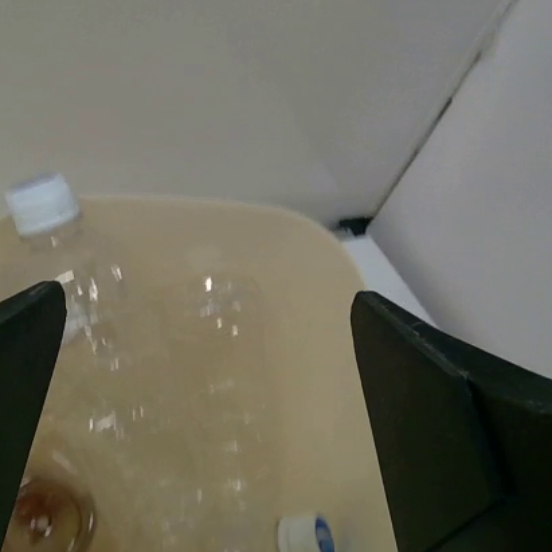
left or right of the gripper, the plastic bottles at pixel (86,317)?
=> left
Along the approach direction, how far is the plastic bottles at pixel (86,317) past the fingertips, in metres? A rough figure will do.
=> 0.09 metres
